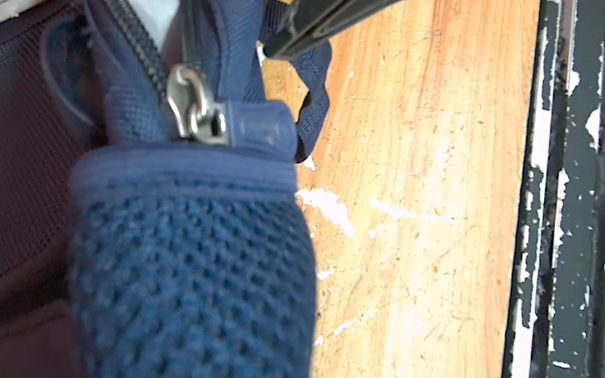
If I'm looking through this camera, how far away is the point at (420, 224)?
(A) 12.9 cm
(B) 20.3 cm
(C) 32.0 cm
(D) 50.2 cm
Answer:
(C)
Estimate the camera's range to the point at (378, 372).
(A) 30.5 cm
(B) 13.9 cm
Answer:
(A)
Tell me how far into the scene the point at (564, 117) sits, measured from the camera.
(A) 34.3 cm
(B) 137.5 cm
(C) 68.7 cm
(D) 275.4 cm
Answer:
(A)
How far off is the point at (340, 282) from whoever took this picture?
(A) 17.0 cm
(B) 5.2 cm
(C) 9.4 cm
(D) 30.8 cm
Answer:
(D)
